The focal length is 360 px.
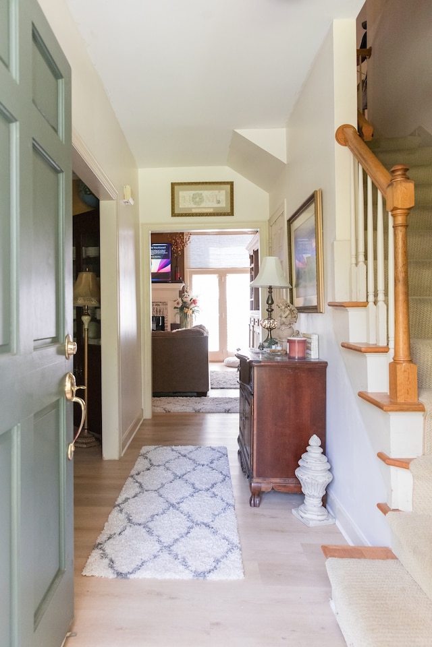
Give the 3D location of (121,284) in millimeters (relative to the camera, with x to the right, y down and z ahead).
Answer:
(-840, -352, 3195)

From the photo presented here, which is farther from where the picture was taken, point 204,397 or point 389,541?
point 204,397

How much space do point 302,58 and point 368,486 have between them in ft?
8.63

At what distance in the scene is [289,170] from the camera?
3.18 m

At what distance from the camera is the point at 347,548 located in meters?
1.38

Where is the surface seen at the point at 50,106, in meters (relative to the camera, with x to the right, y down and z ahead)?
(-0.54, -0.71, 1.16)

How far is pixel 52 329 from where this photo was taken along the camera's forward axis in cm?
117

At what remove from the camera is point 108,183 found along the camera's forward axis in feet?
8.97

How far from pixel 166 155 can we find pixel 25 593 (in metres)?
3.75

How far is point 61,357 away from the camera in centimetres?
121

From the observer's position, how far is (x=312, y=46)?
7.47 ft

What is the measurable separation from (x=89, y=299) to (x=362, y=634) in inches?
115

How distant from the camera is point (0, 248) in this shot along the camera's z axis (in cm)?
86

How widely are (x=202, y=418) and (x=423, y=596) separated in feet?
10.2

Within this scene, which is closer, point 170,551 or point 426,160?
point 170,551

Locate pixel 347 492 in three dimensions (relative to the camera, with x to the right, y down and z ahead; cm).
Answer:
(69, 89, 188)

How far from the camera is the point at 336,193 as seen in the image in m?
2.03

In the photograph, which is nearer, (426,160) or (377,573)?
(377,573)

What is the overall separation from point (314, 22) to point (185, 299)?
21.5 ft

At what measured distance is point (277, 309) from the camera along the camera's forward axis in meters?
3.86

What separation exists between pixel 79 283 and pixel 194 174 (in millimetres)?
1861

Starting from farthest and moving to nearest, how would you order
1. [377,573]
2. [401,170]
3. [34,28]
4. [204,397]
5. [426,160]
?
1. [204,397]
2. [426,160]
3. [401,170]
4. [377,573]
5. [34,28]

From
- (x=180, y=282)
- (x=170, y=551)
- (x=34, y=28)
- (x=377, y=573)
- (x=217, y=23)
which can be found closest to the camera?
(x=34, y=28)
